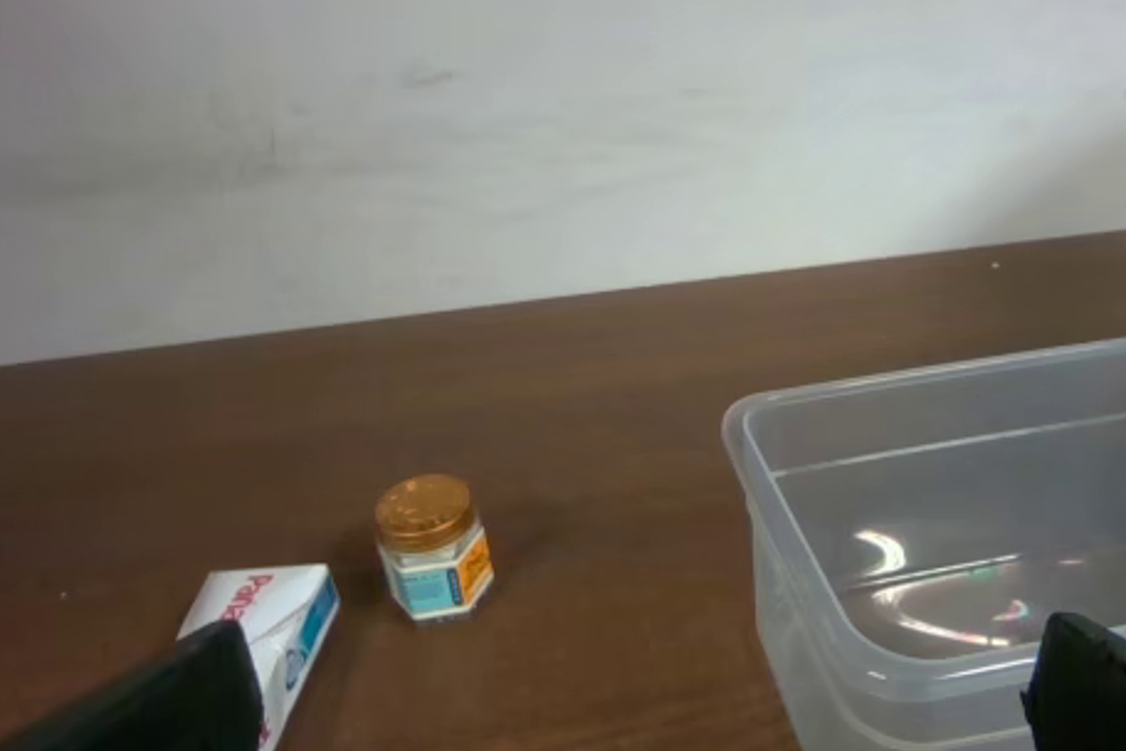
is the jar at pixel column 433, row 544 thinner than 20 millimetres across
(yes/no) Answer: No.
